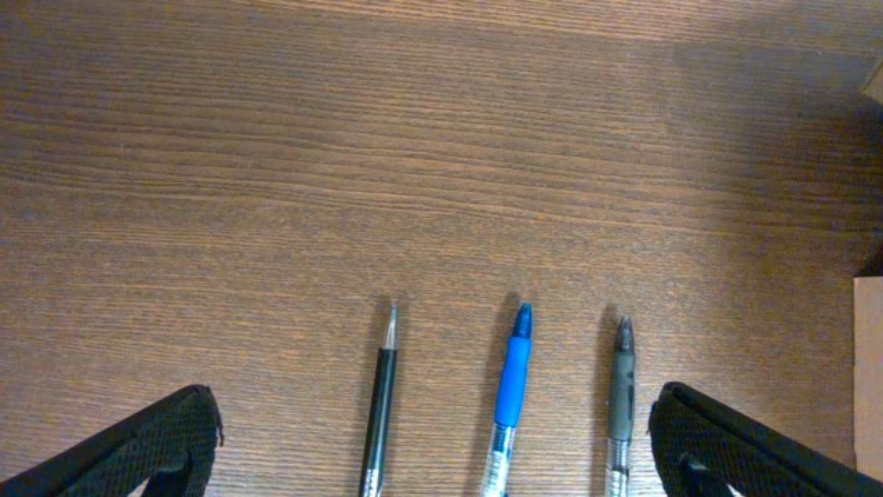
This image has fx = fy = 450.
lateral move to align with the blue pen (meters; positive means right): 0.034
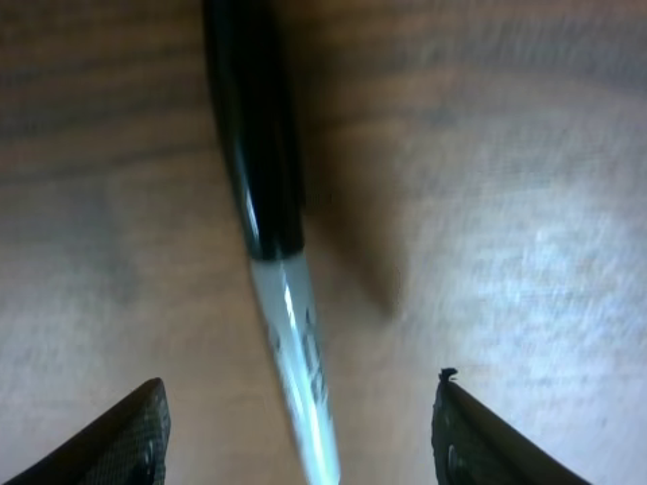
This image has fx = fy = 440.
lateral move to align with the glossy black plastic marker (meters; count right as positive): -0.010
